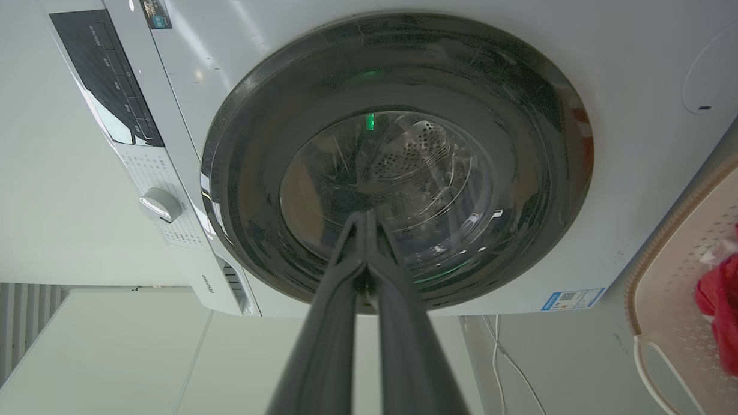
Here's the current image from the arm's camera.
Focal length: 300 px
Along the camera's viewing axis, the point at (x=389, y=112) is 12 in out.
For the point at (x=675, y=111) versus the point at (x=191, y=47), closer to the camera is the point at (x=191, y=47).
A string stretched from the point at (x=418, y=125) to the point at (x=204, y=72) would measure 10 in.
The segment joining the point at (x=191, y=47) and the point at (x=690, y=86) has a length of 22 in.
